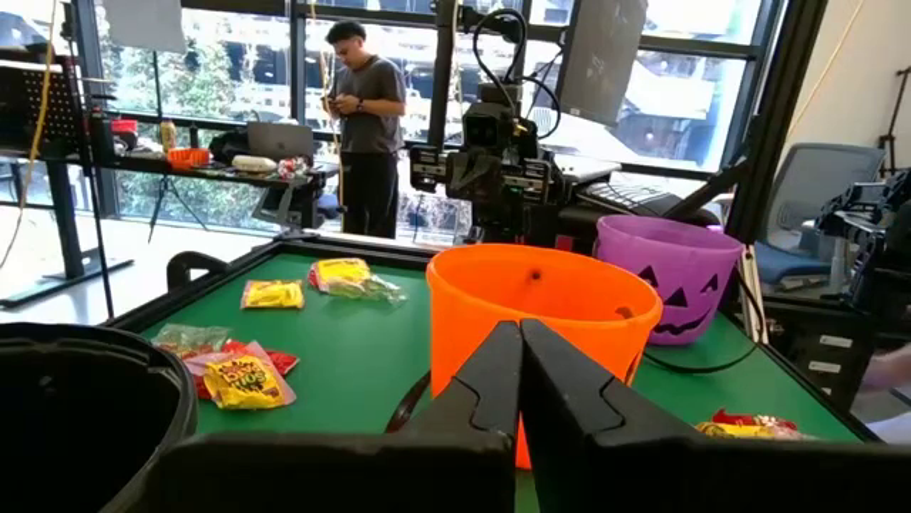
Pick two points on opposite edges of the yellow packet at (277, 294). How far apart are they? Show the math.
True size ≈ 7.1 cm
Endpoints: (244, 294), (302, 294)
Size in pixels = 302 - 244 = 58 px
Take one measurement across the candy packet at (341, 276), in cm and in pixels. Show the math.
True size ≈ 12.5 cm
Endpoints: (309, 272), (394, 283)
Size in pixels = sqrt((394 - 309)^2 + (283 - 272)^2) = 86 px
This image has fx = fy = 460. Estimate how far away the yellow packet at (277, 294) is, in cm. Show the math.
Distance from the camera = focal length * true size / size in pixels = 460 * 7.1 / 58 = 56.3 cm
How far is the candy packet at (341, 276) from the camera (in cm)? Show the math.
Distance from the camera = focal length * true size / size in pixels = 460 * 12.5 / 86 = 66.9 cm
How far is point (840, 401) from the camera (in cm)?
72.6
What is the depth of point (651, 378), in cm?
49.7
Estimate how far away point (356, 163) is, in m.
2.716
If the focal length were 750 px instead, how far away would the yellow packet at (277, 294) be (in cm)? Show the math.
Distance from the camera = focal length * true size / size in pixels = 750 * 7.1 / 58 = 91.8 cm
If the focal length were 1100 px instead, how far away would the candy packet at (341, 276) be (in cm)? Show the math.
Distance from the camera = focal length * true size / size in pixels = 1100 * 12.5 / 86 = 159.9 cm
